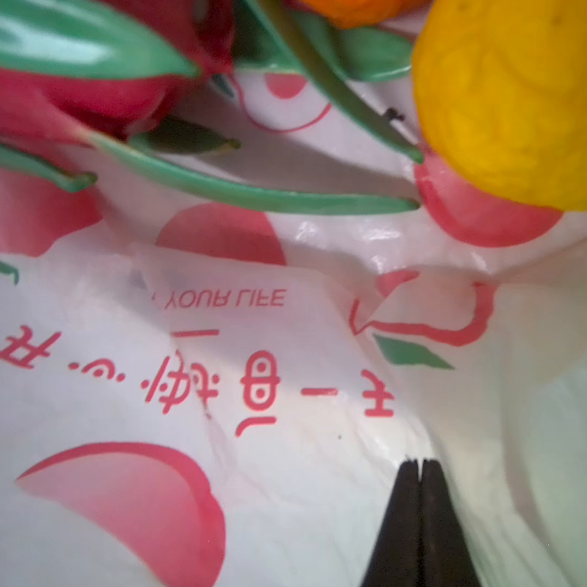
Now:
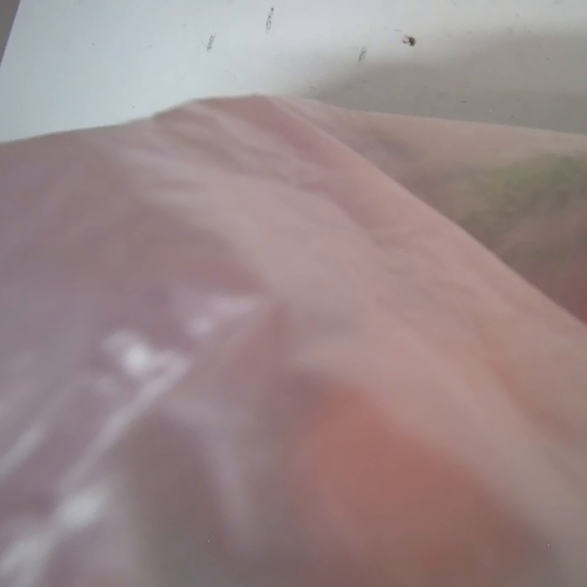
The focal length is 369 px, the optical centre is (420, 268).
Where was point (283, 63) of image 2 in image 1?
out of view
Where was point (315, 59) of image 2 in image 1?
out of view
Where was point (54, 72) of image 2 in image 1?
out of view
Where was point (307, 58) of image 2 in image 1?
out of view
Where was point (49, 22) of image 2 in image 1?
out of view
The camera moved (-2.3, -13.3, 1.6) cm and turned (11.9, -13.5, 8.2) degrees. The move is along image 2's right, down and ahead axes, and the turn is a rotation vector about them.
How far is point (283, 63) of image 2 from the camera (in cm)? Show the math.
Match in image 1: out of view, so can't triangulate
Depth by eye ≈ 18.8 cm
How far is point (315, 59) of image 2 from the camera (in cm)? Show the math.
Match in image 1: out of view, so can't triangulate
Depth by eye ≈ 18.2 cm
